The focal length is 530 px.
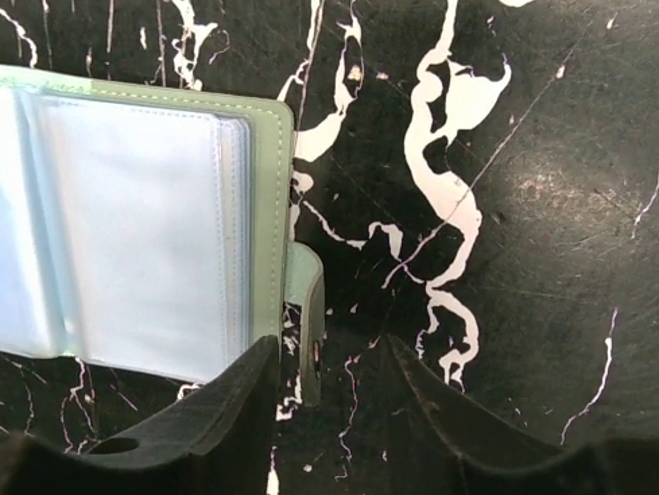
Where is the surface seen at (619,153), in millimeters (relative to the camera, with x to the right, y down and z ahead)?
(74, -24, 136)

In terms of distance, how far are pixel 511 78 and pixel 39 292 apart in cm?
16.6

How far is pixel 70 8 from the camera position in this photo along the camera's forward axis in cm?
15.0

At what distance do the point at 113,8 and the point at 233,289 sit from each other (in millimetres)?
86

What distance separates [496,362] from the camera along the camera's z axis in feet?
0.551

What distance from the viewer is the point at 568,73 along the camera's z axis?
131mm

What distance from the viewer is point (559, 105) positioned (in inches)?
5.29

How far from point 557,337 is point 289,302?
85mm

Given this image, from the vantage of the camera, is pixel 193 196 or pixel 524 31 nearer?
pixel 524 31

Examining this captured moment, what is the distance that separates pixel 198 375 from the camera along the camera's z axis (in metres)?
0.186

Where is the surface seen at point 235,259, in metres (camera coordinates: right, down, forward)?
(-0.029, 0.004, 0.163)

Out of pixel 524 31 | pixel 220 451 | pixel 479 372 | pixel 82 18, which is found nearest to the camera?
pixel 220 451

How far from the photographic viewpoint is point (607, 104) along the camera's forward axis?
132 millimetres

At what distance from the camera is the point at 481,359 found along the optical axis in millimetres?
169

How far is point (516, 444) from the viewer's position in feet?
0.245

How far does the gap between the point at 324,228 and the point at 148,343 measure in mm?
76

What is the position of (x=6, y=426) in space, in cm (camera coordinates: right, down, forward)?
(-14.7, 8.1, 23.3)

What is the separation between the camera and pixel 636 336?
155 mm

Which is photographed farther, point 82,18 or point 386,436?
point 386,436

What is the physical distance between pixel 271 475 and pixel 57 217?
0.128 meters

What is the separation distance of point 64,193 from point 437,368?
0.133 metres

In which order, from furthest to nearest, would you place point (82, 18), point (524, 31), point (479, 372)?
point (479, 372)
point (82, 18)
point (524, 31)

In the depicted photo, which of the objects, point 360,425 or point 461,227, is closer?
point 461,227
